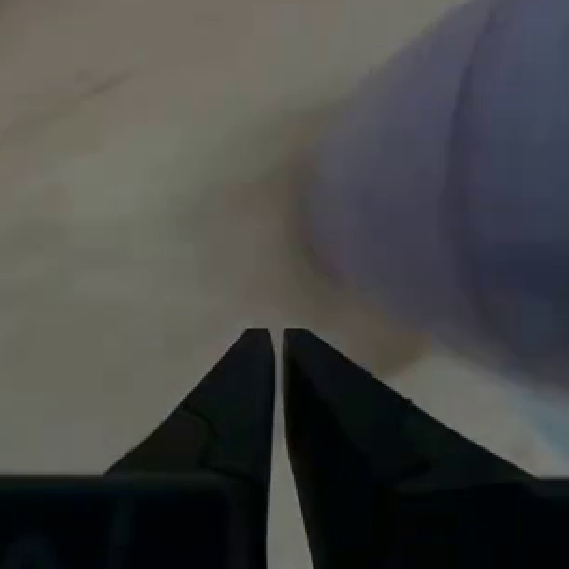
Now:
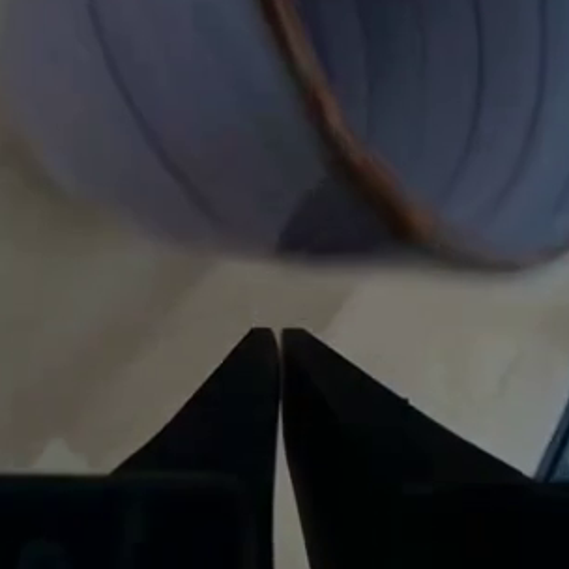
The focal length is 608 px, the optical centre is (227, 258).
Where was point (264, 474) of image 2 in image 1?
on the gripper
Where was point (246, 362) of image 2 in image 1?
on the gripper
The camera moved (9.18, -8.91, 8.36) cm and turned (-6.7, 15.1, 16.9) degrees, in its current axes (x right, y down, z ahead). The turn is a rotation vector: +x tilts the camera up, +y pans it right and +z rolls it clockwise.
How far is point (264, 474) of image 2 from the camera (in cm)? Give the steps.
Same point in image 1: it moves with the camera, so can't triangulate
Estimated depth ≈ 6.0 cm
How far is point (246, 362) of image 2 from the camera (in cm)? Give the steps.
Same point in image 1: it moves with the camera, so can't triangulate
Estimated depth ≈ 8.8 cm
